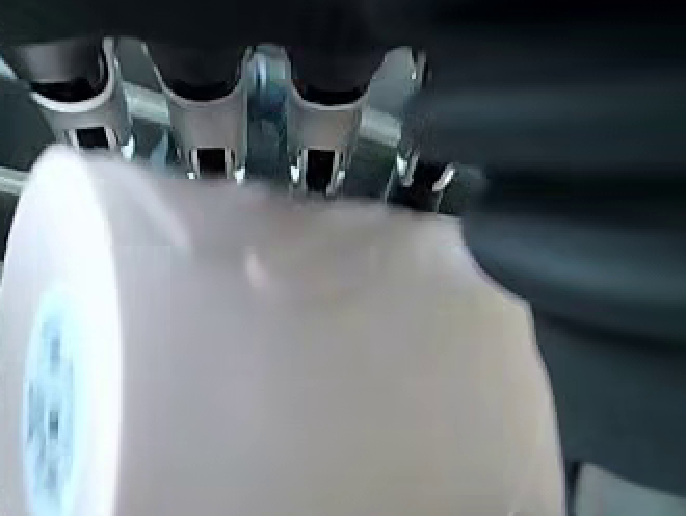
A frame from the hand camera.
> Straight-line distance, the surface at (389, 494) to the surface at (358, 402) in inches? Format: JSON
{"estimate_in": 0.5}
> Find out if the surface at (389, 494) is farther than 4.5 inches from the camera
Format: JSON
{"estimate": false}
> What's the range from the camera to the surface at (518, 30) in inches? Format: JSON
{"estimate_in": 2.1}
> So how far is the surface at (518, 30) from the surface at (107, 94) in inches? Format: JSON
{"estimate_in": 4.1}
